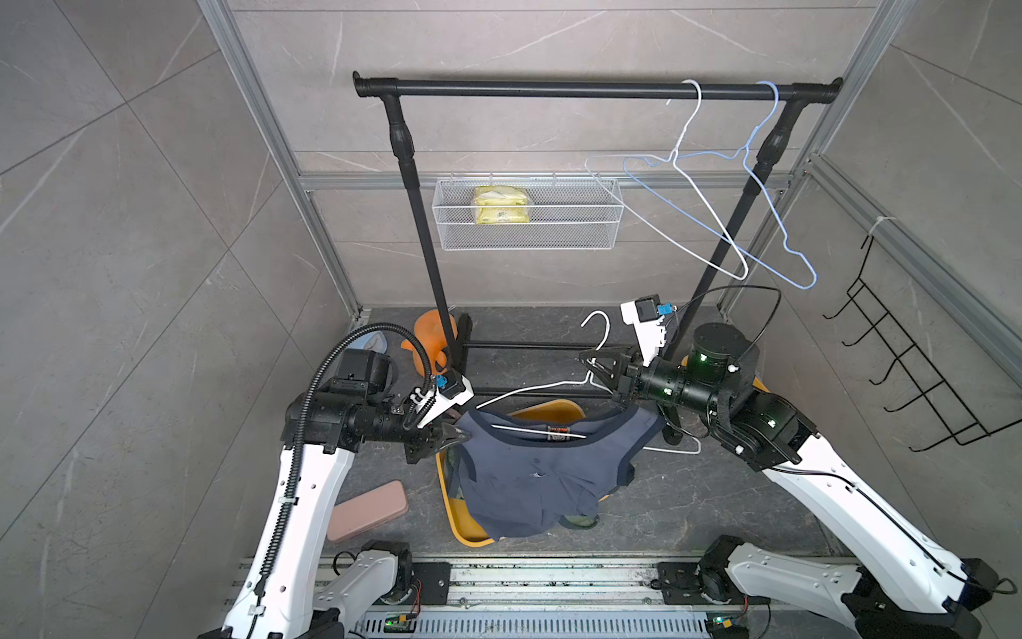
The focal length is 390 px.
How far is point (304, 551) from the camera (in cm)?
39.1
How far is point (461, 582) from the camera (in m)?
0.765
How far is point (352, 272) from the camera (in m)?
1.173
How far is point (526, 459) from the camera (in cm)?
68.7
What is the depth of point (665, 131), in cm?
86.6
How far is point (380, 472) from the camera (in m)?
0.901
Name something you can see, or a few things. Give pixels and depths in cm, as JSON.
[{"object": "plain green tank top", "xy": [581, 520], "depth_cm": 76.5}, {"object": "dark grey tank top", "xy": [513, 476], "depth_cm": 75.0}, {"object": "orange plush toy", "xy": [428, 325], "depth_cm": 107.4}, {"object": "yellow item in basket", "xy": [494, 205], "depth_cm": 88.7}, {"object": "white wire basket", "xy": [491, 213], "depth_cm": 87.9}, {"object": "metal base rail", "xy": [486, 600], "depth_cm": 74.6}]
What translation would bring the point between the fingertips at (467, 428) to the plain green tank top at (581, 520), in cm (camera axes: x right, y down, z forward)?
21.0, 20.7, 11.6
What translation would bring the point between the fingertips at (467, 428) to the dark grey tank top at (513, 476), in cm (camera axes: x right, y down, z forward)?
7.6, 11.6, 10.0
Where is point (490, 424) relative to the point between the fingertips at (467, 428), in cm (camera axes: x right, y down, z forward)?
3.8, -0.5, 1.2
